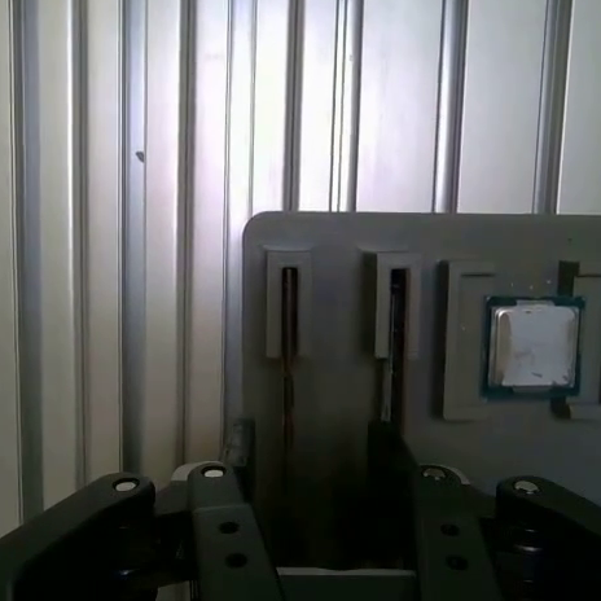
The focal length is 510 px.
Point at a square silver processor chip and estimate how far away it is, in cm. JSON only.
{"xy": [535, 334], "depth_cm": 18.1}
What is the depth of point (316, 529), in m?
0.198
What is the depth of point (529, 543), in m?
0.103
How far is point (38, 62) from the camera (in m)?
0.187
